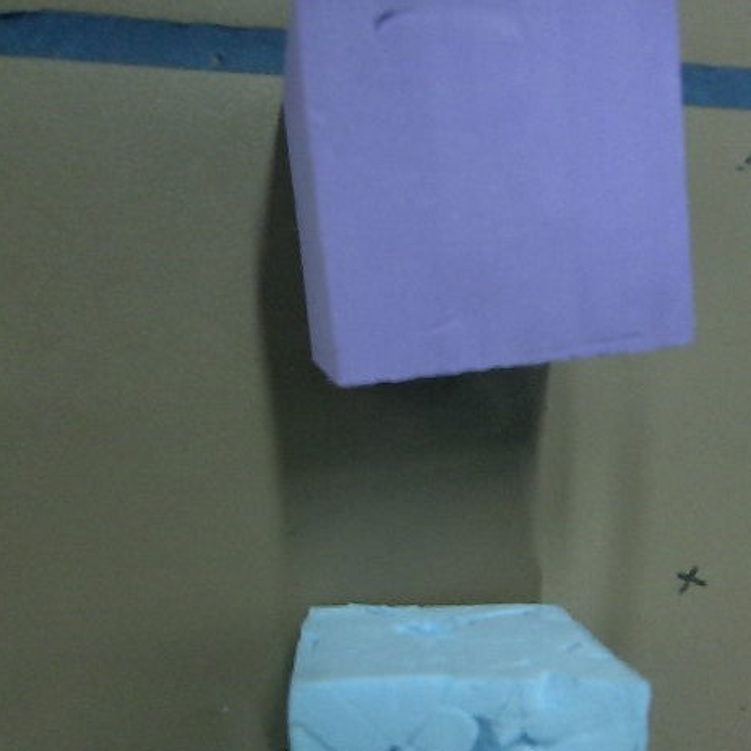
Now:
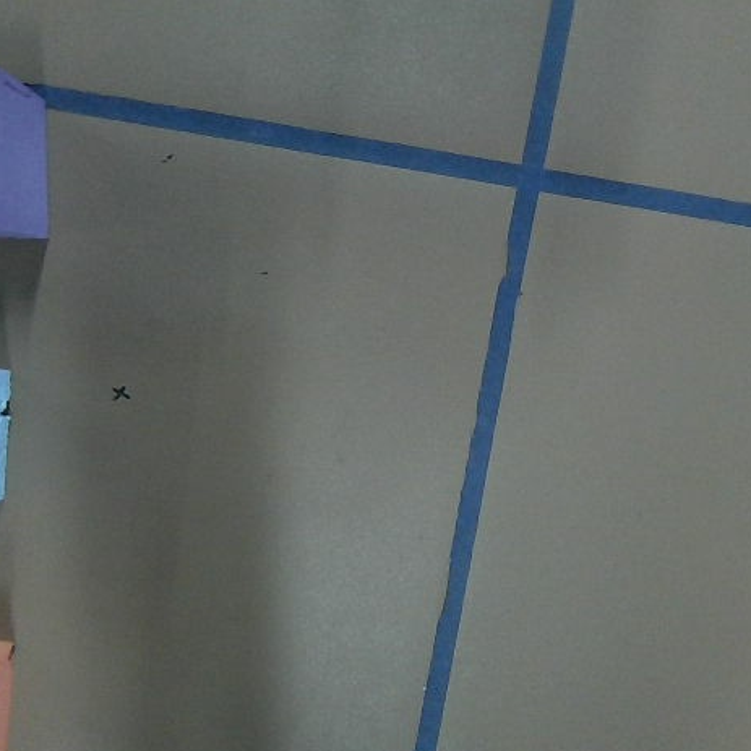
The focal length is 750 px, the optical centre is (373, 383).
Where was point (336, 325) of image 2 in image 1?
out of view
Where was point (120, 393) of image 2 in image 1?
[691, 579]
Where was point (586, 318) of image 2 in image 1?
out of view
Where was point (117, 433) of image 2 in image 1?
[689, 648]
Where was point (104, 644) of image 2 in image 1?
out of view
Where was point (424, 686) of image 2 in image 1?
out of view
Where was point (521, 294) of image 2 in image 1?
out of view
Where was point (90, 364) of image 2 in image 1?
[638, 540]
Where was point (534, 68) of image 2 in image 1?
out of view
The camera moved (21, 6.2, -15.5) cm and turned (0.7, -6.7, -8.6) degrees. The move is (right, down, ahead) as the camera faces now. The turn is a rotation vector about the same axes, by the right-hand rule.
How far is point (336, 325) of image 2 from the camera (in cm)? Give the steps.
In image 1: out of view, so can't triangulate
Depth ≈ 33.7 cm
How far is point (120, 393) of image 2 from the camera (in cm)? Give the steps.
In image 1: (691, 579)
Lens distortion: small
Corrected for the turn = (691, 579) rotated by (-0.7, 6.7, 8.6) degrees = (765, 655)
Parallax in x = 765 − 120 = 645 px
Pixels from centre = 765 − 373 = 392 px
Depth = (focal length × move right − pixels from centre × move ahead) / parallax = (750 × 21 − 392 × (-15.5)) / 645 = (15750 − (-6076)) / 645 = 21826 / 645 = 33.8 cm
